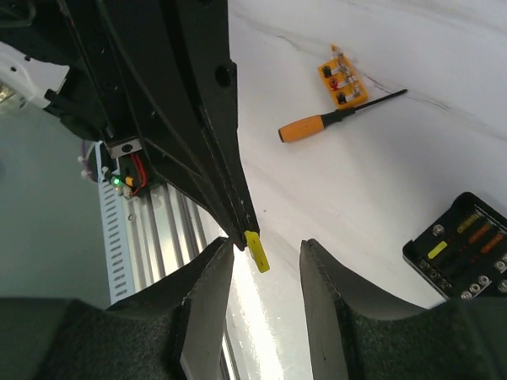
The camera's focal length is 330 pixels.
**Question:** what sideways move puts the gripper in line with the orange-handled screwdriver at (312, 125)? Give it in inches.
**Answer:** The horizontal offset in the image from the tool tip to the orange-handled screwdriver at (312, 125) is 2.1 in right.

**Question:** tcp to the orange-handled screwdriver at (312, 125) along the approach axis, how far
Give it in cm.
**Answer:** Projected onto the approach axis, the distance from the fingertips to the orange-handled screwdriver at (312, 125) comes to 24.6 cm.

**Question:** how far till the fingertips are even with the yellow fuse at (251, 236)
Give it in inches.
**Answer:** Along where the gripper points, the separation between its tips and the yellow fuse at (251, 236) is 0.3 in.

